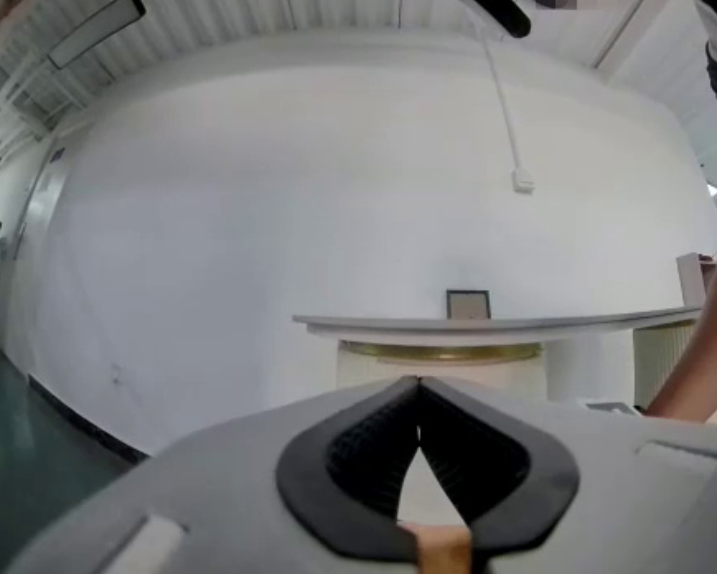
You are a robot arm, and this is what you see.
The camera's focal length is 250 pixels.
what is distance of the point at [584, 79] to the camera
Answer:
Depth: 0.959 m.
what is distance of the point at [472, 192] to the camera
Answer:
Depth: 0.919 m.
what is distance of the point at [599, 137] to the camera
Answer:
Depth: 0.875 m.
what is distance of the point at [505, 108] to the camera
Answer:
Depth: 0.975 m.
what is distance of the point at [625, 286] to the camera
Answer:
Depth: 0.746 m.
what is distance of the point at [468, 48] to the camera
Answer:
Depth: 1.099 m.
